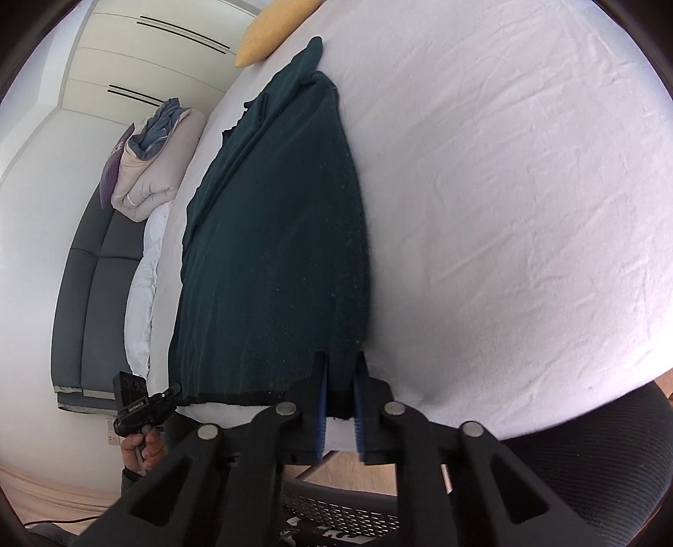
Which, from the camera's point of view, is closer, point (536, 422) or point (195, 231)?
point (536, 422)

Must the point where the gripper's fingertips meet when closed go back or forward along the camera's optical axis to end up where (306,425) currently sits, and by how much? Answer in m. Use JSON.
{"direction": "back", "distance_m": 0.054}

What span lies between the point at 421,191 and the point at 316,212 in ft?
0.25

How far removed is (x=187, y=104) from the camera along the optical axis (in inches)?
69.42

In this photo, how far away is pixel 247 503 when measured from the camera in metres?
0.04

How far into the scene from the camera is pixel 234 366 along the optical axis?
218 millimetres

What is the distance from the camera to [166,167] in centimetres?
108.2

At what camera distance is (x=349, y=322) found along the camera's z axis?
0.428ft

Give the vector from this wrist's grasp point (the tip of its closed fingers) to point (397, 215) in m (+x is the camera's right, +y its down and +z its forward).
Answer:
(0.032, -0.075, 0.000)

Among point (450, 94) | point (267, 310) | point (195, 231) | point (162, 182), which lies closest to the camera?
point (450, 94)

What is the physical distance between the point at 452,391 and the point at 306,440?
2.54 inches

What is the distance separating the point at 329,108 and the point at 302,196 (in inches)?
3.59

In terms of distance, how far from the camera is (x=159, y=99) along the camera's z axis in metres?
1.59

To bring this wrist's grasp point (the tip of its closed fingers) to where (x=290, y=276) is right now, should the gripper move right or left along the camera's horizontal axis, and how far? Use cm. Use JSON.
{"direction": "left", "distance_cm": 3.2}

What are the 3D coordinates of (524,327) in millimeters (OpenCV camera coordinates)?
(72, 14, 79)

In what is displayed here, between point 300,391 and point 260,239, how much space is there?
6.52 inches

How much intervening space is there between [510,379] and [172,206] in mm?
1487

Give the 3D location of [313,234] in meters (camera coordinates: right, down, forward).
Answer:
(-0.014, -0.037, 0.169)

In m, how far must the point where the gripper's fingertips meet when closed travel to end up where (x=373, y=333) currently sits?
0.02

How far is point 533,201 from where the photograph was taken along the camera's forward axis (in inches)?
3.09

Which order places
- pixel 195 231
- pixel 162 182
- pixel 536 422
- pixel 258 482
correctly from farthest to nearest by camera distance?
1. pixel 162 182
2. pixel 195 231
3. pixel 536 422
4. pixel 258 482

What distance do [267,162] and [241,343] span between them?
0.19 metres

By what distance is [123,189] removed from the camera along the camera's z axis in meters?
1.07

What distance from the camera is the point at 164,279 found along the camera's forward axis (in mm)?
813

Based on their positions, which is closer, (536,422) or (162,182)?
(536,422)

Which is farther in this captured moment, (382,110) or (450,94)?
(382,110)

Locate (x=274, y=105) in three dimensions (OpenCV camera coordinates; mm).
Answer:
(-81, -246, 278)
